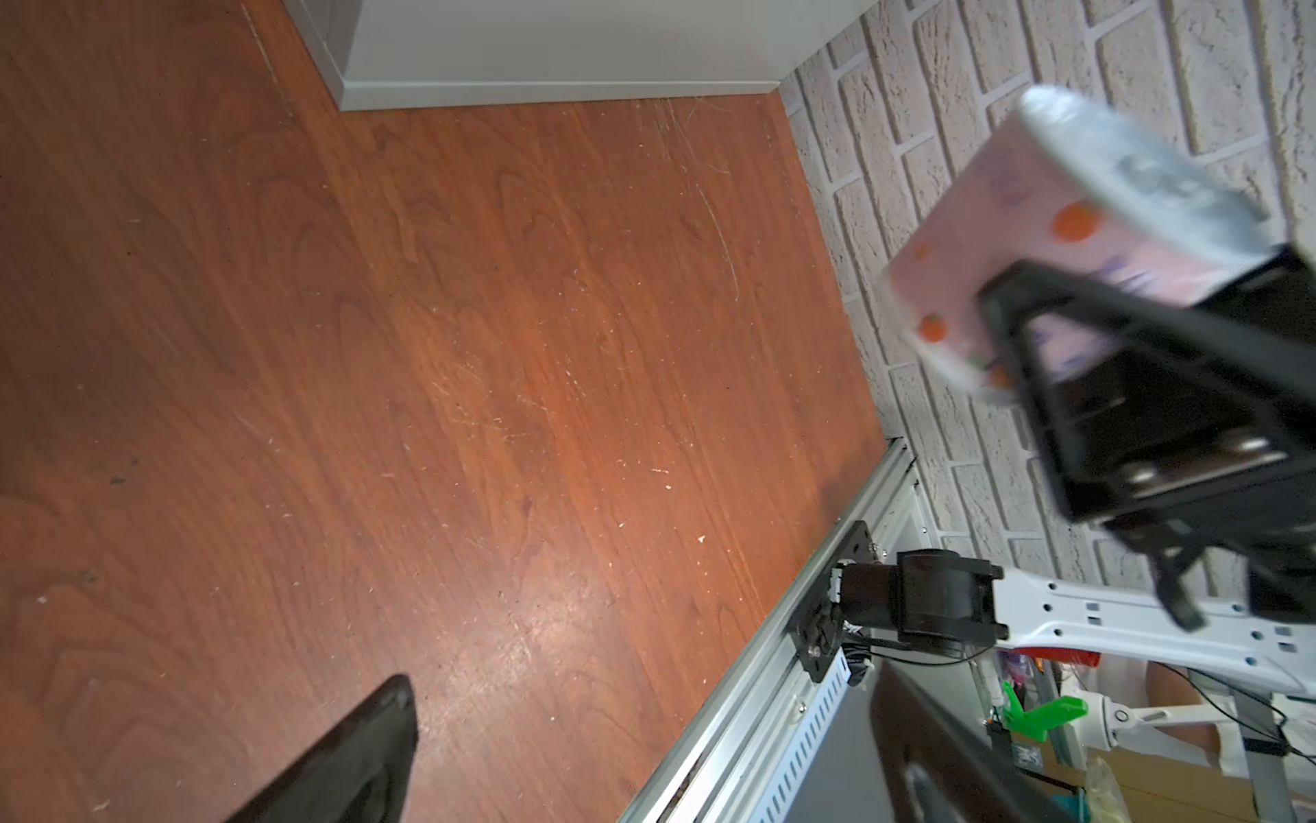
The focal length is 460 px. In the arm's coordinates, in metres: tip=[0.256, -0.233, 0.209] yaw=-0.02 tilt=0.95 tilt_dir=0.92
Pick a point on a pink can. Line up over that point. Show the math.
Pink can: pixel (1076, 193)
Spot straight below the gripper: (398, 611)
Error right in the image ≈ 0.080 m
Error up in the image ≈ 0.109 m
Image right, in the arm's axes = (cos(yaw), sin(yaw)) = (cos(-0.02), sin(-0.02)) = (1.000, -0.020)
Image up, in the arm's axes = (-sin(yaw), cos(yaw)) = (0.020, 1.000)
Move = error right · image right + error up · image up = 0.080 · (1.000, -0.020) + 0.109 · (0.020, 1.000) = (0.082, 0.107) m
Goal = tip + move = (0.256, -0.233) + (0.082, 0.107) = (0.338, -0.126) m
Length of the move = √(0.082² + 0.107²) = 0.135 m
Lined up to begin with (within 0.02 m)? 0.135 ≥ 0.02, so no
